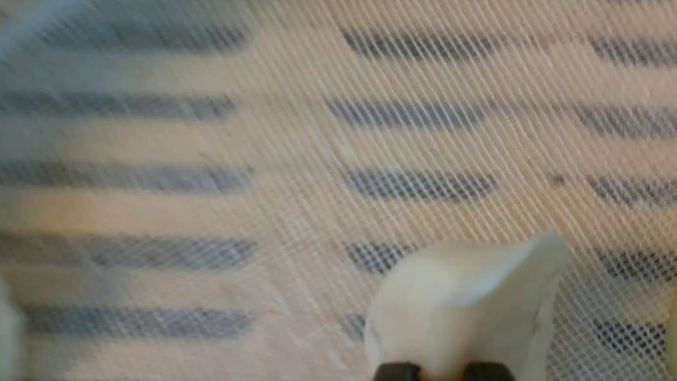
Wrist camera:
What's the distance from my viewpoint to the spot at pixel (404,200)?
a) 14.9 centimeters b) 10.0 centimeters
a
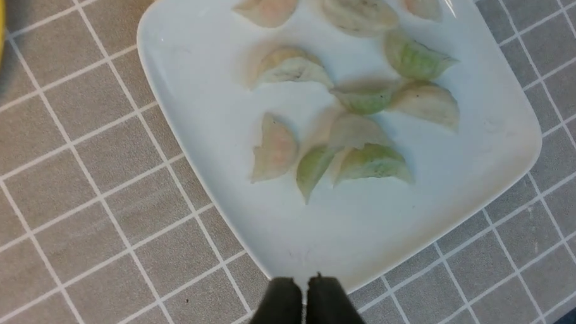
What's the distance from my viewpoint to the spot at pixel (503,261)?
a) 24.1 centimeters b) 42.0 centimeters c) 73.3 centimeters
b
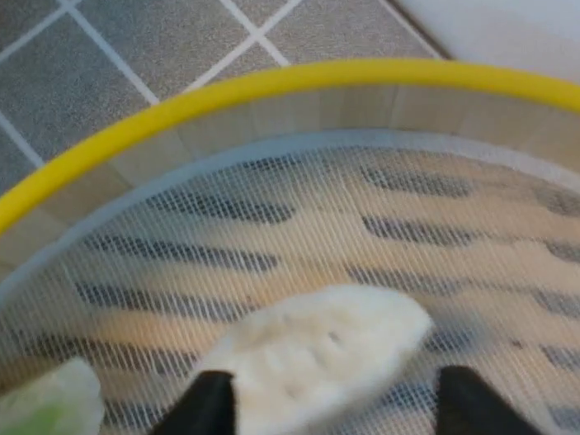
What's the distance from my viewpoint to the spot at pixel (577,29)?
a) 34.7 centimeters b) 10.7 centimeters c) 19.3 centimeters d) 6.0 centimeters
c
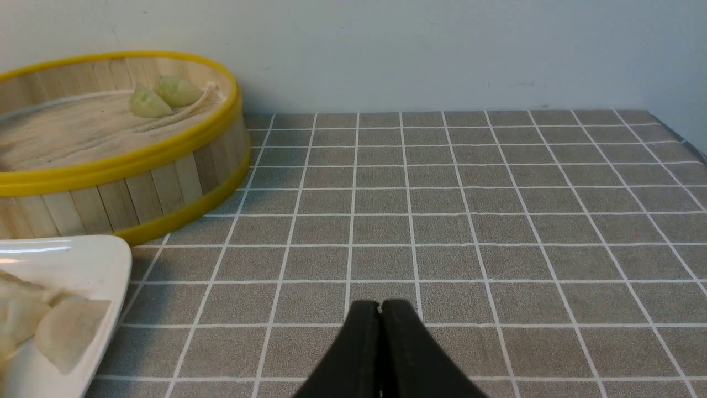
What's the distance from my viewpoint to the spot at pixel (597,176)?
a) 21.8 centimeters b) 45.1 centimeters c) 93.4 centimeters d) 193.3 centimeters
b
